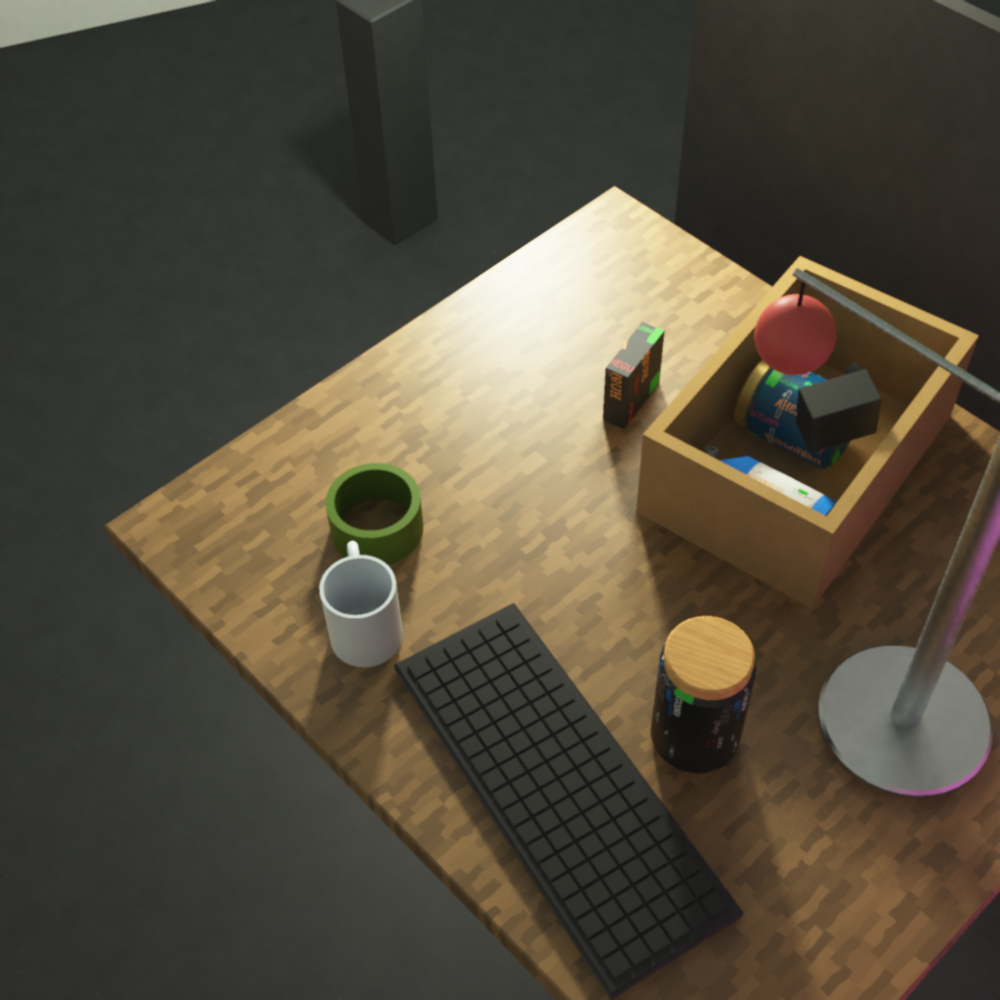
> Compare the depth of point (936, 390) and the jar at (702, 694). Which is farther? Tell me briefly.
Point (936, 390) is more distant.
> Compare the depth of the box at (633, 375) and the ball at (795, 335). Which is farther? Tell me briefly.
The box is more distant.
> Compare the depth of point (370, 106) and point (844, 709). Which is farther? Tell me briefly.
Point (370, 106) is more distant.
